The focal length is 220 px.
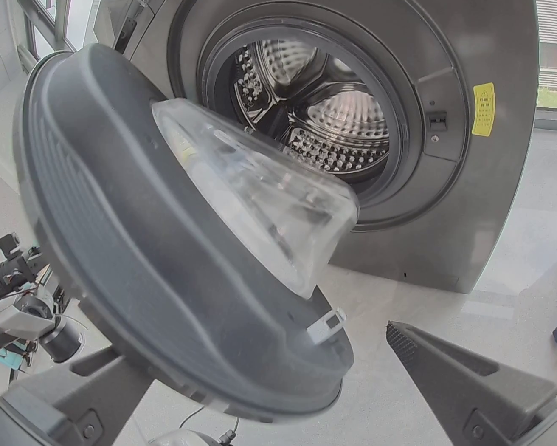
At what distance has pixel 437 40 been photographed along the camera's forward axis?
119 mm

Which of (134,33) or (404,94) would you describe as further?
(134,33)

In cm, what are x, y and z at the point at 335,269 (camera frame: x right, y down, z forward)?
(17.3, 14.3, 66.2)

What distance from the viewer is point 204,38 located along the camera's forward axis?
218 millimetres

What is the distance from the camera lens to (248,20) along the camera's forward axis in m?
0.18

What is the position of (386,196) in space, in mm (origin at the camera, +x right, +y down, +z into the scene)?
(162, -39, 310)

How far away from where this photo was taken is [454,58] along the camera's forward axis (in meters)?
0.12

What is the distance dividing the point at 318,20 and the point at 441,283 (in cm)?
54.9

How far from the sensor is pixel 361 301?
0.56 metres

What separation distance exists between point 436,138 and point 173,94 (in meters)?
0.41

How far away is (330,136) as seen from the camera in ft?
1.81

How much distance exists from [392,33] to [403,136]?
0.371 ft

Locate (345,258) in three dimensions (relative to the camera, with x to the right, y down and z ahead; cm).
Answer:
(17.8, 9.4, 57.0)

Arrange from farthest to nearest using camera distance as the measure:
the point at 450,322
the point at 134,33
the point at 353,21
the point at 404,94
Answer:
the point at 450,322, the point at 134,33, the point at 404,94, the point at 353,21

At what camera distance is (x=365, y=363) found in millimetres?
462

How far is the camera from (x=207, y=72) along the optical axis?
0.872ft

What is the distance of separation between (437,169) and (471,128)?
7.0 centimetres

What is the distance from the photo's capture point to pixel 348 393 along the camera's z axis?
0.43 metres

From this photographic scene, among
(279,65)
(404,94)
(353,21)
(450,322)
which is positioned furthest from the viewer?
(279,65)

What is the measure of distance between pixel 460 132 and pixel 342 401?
573 millimetres

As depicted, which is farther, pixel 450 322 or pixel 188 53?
pixel 450 322

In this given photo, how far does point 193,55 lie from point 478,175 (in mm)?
395

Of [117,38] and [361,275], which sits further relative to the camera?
[361,275]
